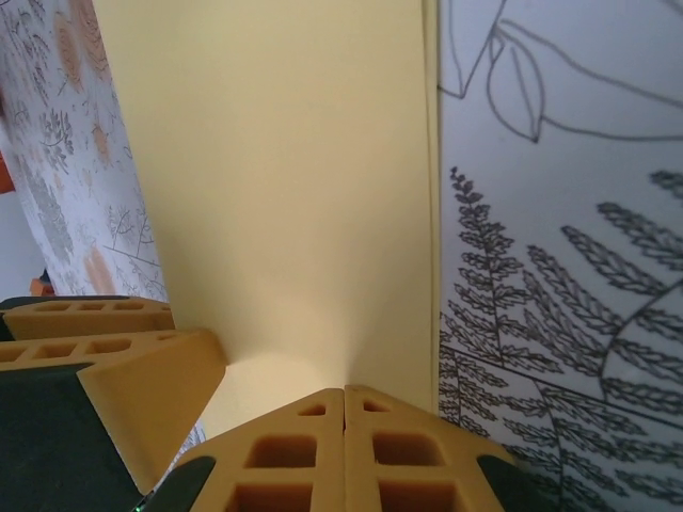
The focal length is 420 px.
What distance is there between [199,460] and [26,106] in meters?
0.317

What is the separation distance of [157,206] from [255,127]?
0.212 ft

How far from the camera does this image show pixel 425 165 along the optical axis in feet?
0.196

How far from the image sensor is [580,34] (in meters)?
0.042

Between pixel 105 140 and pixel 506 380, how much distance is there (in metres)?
0.177

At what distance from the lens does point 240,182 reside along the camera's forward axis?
0.095 m

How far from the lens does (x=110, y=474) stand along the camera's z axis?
97 mm

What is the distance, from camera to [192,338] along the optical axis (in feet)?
0.393

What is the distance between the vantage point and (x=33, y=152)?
1.044 feet

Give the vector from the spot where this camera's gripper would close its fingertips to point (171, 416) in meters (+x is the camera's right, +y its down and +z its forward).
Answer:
(-0.045, 0.008, 0.015)

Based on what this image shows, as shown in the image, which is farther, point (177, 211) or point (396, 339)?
point (177, 211)

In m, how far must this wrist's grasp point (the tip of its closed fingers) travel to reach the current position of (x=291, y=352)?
0.020

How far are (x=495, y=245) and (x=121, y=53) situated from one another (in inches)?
4.56

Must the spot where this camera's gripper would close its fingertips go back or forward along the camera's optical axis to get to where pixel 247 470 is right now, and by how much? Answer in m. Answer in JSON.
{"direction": "back", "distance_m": 0.033}

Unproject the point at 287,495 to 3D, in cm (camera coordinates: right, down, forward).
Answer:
(-0.8, 3.5, 6.0)

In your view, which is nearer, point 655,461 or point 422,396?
point 655,461

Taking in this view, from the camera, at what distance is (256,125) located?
84mm

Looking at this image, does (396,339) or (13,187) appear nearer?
(396,339)

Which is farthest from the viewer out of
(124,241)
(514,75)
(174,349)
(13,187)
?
(13,187)

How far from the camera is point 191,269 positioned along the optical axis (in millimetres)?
130

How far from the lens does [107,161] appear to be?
0.589 ft

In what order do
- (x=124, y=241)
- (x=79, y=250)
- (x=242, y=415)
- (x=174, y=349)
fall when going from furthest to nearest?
(x=79, y=250), (x=124, y=241), (x=242, y=415), (x=174, y=349)

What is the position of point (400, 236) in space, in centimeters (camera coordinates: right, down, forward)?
(0.9, -0.3, 6.7)

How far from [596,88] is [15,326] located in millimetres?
160

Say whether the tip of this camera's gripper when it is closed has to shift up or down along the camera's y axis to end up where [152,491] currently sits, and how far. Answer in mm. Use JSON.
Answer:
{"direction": "down", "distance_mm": 24}

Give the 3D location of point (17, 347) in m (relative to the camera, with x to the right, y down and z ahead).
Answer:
(-0.081, 0.023, 0.104)

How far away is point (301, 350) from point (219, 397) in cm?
6.6
